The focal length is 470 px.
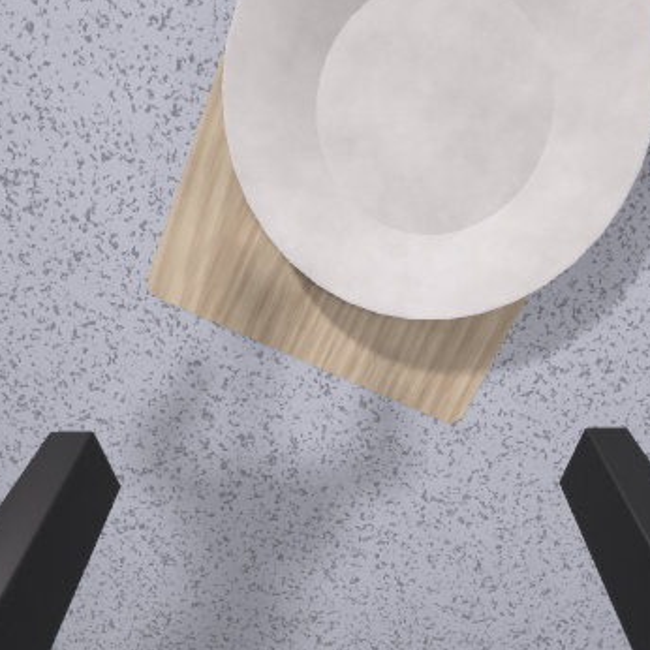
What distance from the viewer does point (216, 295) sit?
1.116ft

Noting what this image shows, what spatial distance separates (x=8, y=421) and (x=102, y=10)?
0.977 ft

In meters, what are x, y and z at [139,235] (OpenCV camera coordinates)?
(-0.128, -0.061, 0.336)

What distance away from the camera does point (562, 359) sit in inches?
13.15

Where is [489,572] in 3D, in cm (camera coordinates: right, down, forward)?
(13.9, 20.8, 37.3)

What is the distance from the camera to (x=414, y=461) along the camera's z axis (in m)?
0.357

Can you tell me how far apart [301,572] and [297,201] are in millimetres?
298

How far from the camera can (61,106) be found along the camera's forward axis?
32.2 cm

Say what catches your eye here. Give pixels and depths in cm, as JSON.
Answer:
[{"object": "plate", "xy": [442, 77], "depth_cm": 29.9}]

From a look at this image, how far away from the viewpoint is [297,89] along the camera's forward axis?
30.3 cm

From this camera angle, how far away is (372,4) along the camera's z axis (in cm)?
29.4

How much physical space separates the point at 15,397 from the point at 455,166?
1.195 feet

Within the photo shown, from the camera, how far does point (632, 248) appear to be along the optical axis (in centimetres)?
31.6

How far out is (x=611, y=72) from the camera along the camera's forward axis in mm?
283
